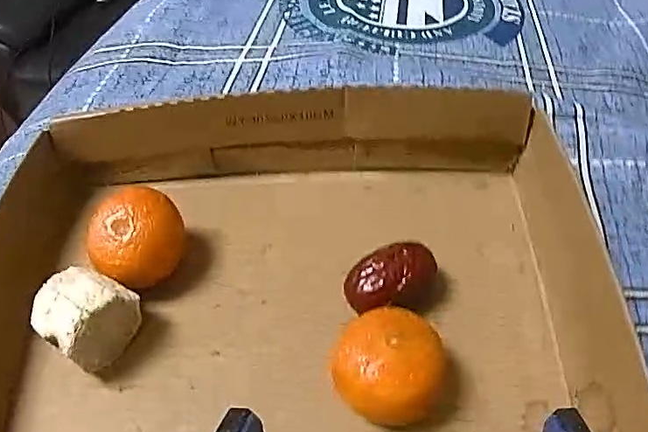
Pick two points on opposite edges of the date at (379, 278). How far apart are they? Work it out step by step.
True size ≈ 3.1 cm
Opposite edges: (343, 282), (438, 272)
Apparent size = sqrt((438 - 343)^2 + (282 - 272)^2) = 96 px
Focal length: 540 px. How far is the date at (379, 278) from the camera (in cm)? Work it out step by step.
Distance from the camera = focal length * true size / apparent size = 540 * 3.1 / 96 = 17.4 cm
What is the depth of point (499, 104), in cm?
19.8
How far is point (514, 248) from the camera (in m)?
0.200
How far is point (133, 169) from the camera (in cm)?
20.4
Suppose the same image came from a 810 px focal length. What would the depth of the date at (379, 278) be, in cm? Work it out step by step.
Distance from the camera = focal length * true size / apparent size = 810 * 3.1 / 96 = 26.2 cm
